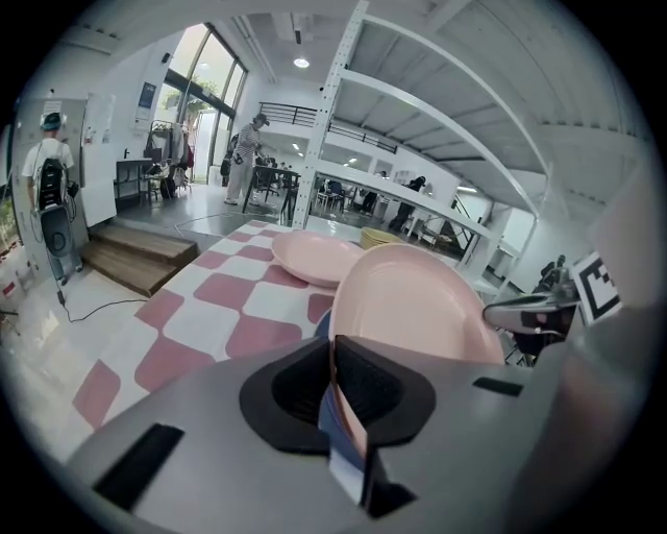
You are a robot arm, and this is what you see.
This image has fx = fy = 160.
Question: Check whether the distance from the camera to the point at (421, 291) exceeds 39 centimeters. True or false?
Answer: False

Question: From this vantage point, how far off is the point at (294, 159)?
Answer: About 487.6 centimeters from the camera.

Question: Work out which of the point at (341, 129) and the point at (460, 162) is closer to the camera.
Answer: That would be the point at (460, 162).

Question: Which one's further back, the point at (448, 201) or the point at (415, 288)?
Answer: The point at (448, 201) is deeper.

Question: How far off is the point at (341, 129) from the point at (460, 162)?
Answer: roughly 570.1 centimeters

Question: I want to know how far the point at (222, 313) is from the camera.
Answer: About 18.2 centimeters.

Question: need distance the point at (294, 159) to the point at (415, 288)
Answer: Roughly 610.3 centimeters.

